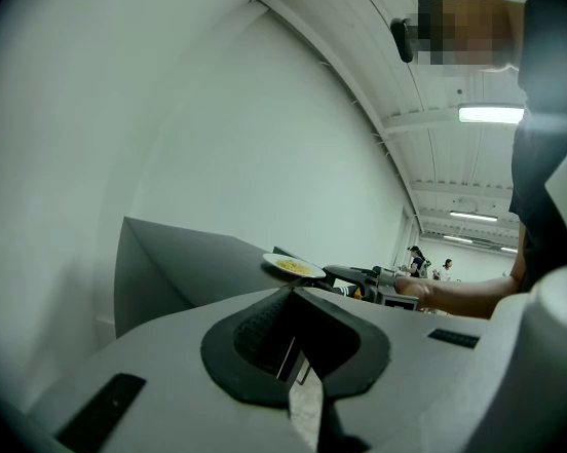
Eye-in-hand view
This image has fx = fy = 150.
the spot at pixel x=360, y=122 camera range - 1.50 m
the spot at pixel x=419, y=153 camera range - 1.85 m
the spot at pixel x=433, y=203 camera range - 2.91 m
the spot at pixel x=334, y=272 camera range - 0.30 m
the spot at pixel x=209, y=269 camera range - 0.21 m
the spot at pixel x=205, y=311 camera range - 0.08 m
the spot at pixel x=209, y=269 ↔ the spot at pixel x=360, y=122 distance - 2.10 m
